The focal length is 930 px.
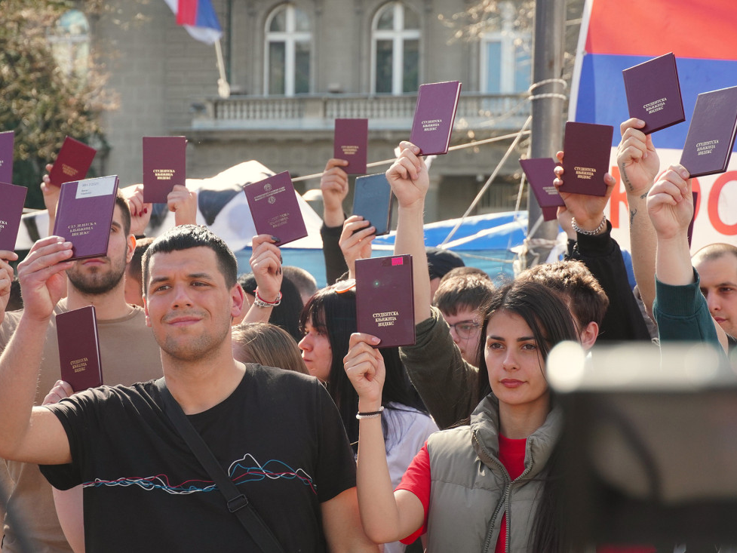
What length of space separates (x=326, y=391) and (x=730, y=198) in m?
3.30

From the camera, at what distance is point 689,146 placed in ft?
9.15

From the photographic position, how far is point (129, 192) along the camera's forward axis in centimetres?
516

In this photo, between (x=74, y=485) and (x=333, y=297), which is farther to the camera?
(x=333, y=297)

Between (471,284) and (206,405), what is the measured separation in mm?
1844

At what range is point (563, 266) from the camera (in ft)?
10.0

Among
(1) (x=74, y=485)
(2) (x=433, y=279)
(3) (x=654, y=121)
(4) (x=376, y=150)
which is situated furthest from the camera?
(4) (x=376, y=150)

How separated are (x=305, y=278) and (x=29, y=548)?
4023 mm

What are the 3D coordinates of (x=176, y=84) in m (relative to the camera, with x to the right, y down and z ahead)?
(-4.53, -4.53, 21.82)

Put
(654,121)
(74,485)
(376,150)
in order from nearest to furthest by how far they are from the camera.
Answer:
(74,485)
(654,121)
(376,150)

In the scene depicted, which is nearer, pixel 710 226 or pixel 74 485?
pixel 74 485

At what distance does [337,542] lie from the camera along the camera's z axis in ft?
7.99

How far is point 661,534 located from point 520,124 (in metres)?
18.0

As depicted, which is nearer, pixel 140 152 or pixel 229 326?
pixel 229 326

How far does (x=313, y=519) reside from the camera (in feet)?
7.85

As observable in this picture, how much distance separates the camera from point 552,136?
527 centimetres

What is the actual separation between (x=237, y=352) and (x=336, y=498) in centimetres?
87

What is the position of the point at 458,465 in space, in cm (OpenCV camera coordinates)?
(24, 51, 251)

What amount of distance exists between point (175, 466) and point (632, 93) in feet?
6.29

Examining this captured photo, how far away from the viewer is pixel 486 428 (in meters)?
2.52

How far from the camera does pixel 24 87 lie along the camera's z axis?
15.3m

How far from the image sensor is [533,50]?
5.38 metres

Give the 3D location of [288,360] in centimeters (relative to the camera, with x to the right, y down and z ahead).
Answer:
(-27, 29, 319)
